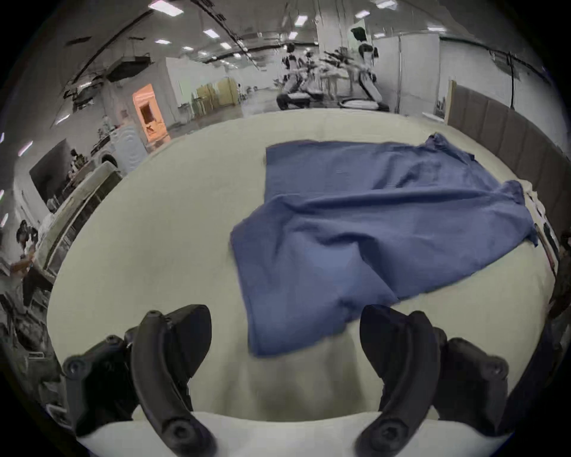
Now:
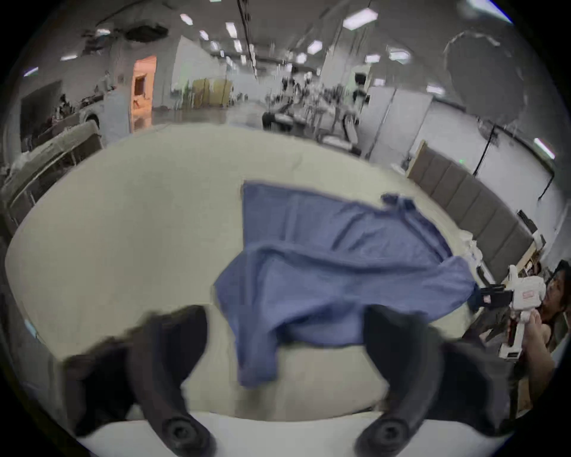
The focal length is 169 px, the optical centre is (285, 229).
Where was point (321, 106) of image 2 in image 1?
[331, 73]
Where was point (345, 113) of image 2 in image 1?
[359, 71]
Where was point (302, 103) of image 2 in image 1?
[311, 76]
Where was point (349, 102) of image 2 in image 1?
[358, 60]
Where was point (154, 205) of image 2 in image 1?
[154, 234]
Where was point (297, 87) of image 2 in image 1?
[300, 62]
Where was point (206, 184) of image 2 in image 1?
[212, 189]
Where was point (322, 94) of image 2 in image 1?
[328, 60]
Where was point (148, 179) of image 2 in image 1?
[152, 203]
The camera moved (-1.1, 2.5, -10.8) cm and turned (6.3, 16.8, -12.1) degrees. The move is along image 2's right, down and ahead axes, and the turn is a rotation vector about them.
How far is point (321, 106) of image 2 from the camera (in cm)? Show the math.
In image 1: (331, 73)
Lens distortion: too large to triangulate
Depth: about 301.3 cm
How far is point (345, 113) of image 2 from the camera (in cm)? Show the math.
In image 1: (359, 71)
Lens distortion: too large to triangulate
Depth: about 206.8 cm
